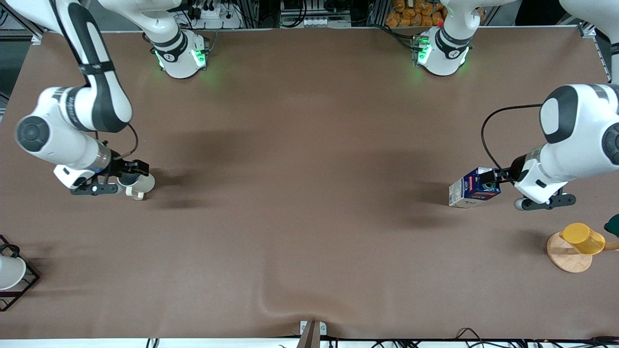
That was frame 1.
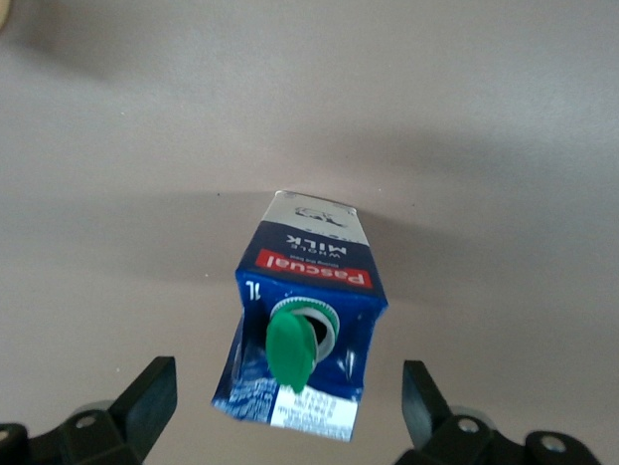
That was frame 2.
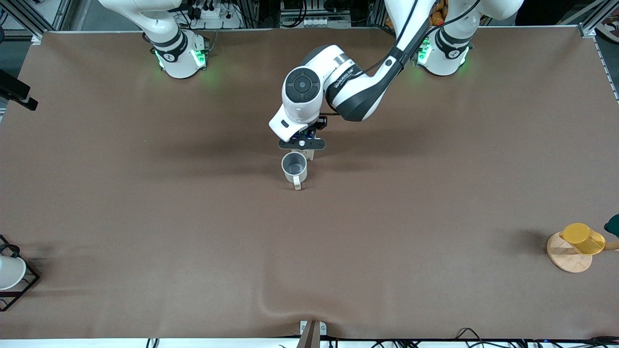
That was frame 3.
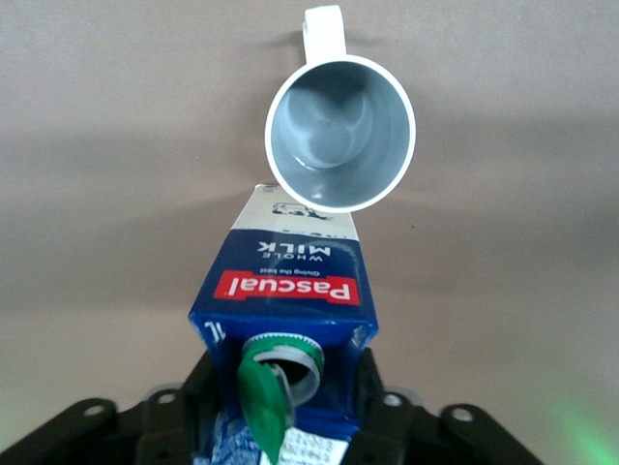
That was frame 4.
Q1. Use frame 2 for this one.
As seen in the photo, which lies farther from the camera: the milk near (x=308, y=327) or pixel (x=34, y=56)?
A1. pixel (x=34, y=56)

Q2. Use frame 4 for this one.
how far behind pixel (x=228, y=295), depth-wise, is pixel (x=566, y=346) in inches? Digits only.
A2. 9.2

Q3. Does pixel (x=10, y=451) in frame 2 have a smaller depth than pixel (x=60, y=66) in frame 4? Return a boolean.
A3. True

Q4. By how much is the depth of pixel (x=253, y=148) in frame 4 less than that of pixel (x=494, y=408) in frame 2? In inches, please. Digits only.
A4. 5.0

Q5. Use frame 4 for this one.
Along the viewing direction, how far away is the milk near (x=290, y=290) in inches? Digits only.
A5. 5.7

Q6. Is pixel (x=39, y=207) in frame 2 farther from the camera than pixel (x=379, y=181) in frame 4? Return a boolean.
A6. True

